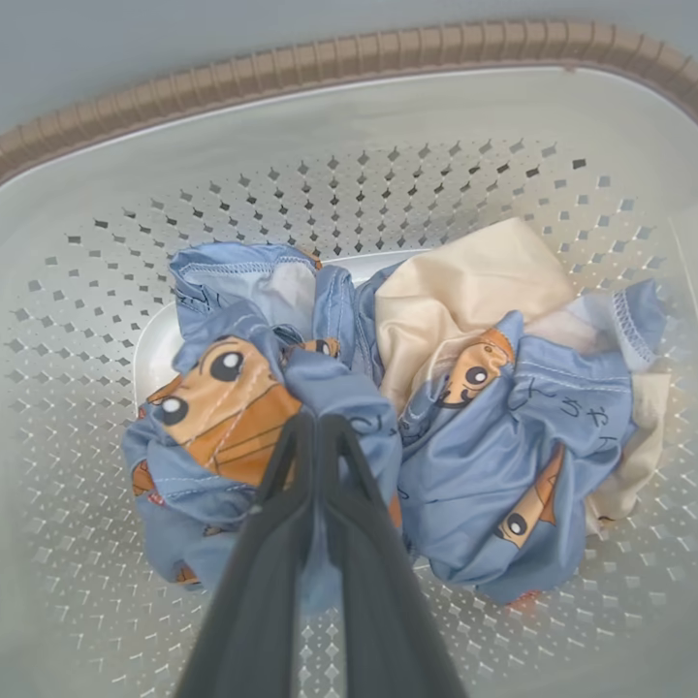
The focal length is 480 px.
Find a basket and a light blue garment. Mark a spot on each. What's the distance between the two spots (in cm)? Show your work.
Basket: pixel (350, 146), depth ≈ 17.5 cm
Light blue garment: pixel (553, 405), depth ≈ 17.3 cm
Offset in the image plane ≈ 12.1 cm
Depth offset = 17.5 - 17.3 = 0.2 cm
Straight-line distance = √(offset in the image plane² + depth offset²) = √(12.1² + 0.2²) = 12.1 cm
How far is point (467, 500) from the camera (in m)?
0.184
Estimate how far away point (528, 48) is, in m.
0.136
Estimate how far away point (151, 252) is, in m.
0.208
